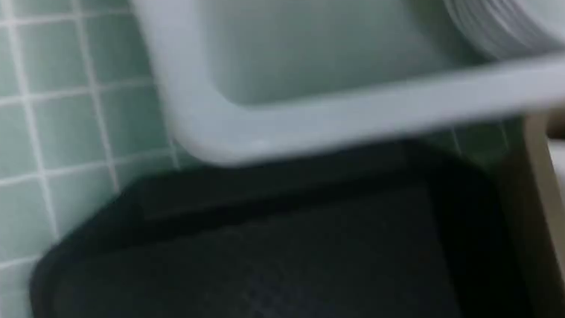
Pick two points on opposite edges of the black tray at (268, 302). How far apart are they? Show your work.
Actual span ≈ 31.5 cm
Opposite edges: (33, 309), (524, 302)
Apparent span = √((524 − 33)² + (309 − 302)²) = 491 px
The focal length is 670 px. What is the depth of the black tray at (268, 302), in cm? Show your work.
Distance = focal length × actual span ÷ apparent span = 670 × 31.5 ÷ 491 = 43.0 cm
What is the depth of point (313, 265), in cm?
43.3
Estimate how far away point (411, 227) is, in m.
0.457
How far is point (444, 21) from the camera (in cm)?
49.5
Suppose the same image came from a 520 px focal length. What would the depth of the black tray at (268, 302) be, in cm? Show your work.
Distance = focal length × actual span ÷ apparent span = 520 × 31.5 ÷ 491 = 33.4 cm
